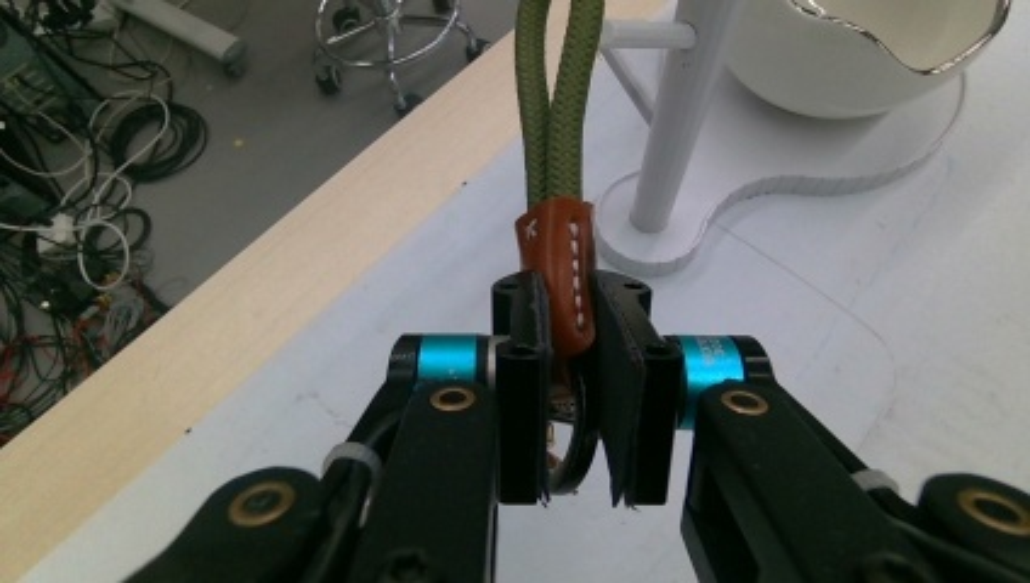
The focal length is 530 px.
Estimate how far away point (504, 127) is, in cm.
35.5
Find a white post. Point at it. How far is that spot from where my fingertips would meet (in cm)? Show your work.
Where the fingertips would meet: at (560, 326), depth ~ 11.4 cm
White post: at (681, 134), depth ~ 20.7 cm
Ahead = object depth - fingertip depth = 20.7 - 11.4 = 9.3 cm
Right of the fingertips ~ 5.6 cm
Down from the fingertips ~ -6.9 cm
Distance = sqrt(ahead**2 + right**2 + down**2) = sqrt(9.3**2 + 5.6**2 + (-6.9)**2) = 12.9 cm
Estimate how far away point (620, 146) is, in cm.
31.4
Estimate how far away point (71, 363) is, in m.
1.013
